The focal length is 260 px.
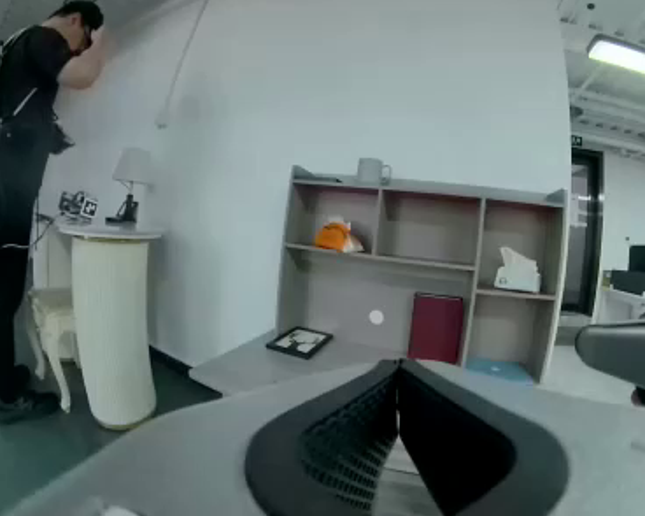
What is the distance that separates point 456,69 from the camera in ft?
2.472

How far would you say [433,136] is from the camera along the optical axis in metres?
0.808

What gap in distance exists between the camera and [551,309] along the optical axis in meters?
0.590

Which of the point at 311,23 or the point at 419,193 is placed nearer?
the point at 419,193

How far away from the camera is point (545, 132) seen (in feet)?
2.094

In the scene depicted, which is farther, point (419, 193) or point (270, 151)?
point (270, 151)

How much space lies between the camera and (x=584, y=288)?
2.557 metres

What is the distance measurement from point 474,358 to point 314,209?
78.9cm

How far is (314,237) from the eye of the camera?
100.8 cm

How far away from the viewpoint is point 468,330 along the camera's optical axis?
68.7cm

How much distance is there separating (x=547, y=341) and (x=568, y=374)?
166.0cm

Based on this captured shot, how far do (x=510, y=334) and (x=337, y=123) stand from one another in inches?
39.60

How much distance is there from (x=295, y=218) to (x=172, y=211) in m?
0.776

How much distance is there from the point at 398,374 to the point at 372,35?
124.7cm

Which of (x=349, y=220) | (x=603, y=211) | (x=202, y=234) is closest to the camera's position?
(x=349, y=220)

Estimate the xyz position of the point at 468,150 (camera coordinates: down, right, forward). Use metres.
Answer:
(-0.374, 0.486, 0.761)

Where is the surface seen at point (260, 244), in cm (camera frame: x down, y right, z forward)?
(-5.1, -25.3, 111.0)

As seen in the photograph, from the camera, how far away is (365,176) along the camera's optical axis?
0.812m

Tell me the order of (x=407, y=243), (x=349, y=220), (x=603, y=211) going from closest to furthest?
(x=407, y=243), (x=349, y=220), (x=603, y=211)

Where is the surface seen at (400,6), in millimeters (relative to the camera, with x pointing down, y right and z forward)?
(-1085, 258, 821)

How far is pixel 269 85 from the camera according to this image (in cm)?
107.9

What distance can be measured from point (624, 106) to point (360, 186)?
132.26 inches

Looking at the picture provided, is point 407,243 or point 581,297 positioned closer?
point 407,243
